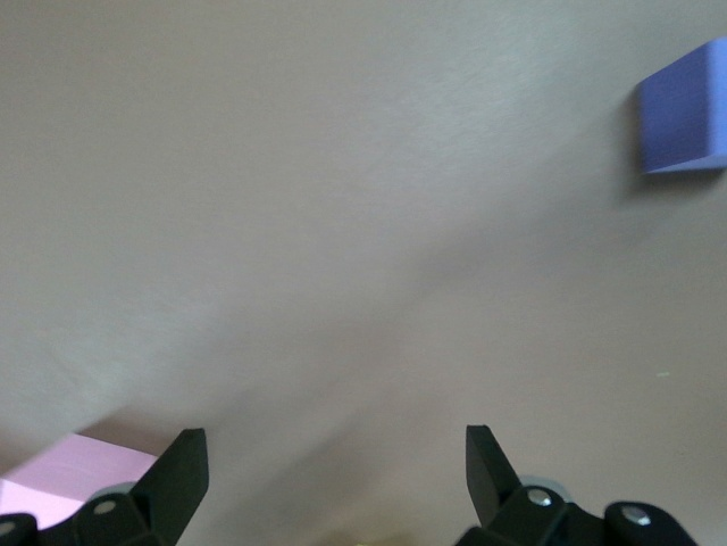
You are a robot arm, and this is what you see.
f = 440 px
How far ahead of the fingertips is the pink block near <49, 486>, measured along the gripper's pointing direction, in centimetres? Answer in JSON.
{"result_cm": 8.7}

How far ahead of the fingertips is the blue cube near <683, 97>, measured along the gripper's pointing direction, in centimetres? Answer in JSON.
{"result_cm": 10.3}

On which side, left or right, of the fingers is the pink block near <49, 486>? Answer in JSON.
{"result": "left"}

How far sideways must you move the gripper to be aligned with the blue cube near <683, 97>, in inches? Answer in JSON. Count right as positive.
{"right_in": 7.7}

